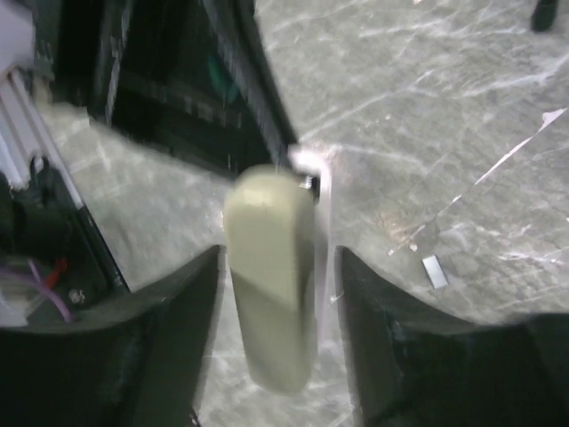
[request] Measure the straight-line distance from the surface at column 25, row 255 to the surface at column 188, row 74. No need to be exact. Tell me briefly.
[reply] Approximately 342 mm.
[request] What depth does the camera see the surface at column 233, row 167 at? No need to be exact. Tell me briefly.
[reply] Somewhere near 146 mm.
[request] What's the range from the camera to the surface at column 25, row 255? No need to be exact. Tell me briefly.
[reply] I'd estimate 361 mm.
